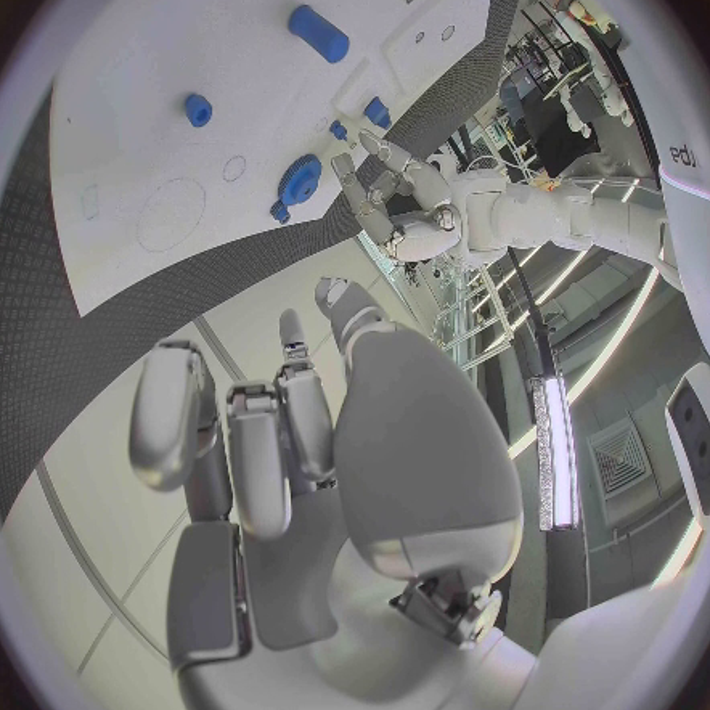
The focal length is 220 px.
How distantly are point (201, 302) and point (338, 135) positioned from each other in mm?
268

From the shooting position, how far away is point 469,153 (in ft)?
1.79

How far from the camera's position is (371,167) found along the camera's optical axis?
372mm

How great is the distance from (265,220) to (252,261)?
8.9cm

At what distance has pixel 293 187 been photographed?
222 mm

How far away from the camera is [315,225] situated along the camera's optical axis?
423mm

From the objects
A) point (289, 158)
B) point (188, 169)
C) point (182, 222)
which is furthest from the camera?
point (289, 158)

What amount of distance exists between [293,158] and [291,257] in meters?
0.28

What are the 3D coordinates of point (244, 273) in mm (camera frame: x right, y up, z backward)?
(-192, 114, -338)

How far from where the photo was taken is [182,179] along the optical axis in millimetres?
111

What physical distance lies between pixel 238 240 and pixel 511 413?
8.244 feet

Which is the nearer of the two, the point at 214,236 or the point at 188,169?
the point at 188,169

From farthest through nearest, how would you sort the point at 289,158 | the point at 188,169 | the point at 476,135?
1. the point at 476,135
2. the point at 289,158
3. the point at 188,169

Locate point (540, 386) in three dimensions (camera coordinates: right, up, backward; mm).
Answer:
(547, -73, -497)

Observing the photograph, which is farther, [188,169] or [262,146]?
[262,146]

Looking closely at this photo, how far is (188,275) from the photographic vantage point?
0.686ft

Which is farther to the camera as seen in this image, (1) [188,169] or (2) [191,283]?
(2) [191,283]

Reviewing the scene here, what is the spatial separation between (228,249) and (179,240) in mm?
93

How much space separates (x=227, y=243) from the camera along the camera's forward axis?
0.756 ft

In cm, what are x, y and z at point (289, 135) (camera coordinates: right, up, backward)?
(-6.2, 17.1, -16.3)

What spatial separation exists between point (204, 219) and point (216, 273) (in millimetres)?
109

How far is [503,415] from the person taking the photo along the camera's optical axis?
192.3cm

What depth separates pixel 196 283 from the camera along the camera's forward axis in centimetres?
23.5
